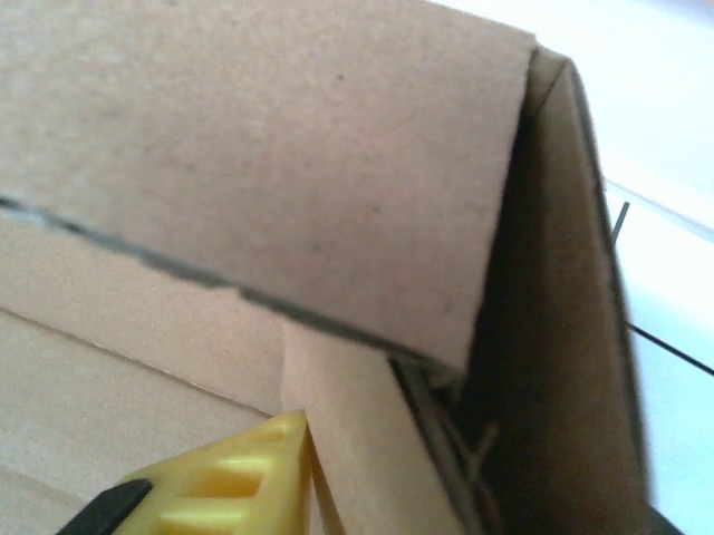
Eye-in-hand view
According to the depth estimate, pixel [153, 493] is 6.1 centimetres from the camera.
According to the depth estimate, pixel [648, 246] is 26.5 centimetres from the camera.
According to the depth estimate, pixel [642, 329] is 22.9 centimetres from the camera.
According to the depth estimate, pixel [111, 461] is 16.2 centimetres from the camera.
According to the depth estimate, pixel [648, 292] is 24.4 centimetres from the camera.
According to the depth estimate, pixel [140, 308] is 19.9 centimetres from the camera.
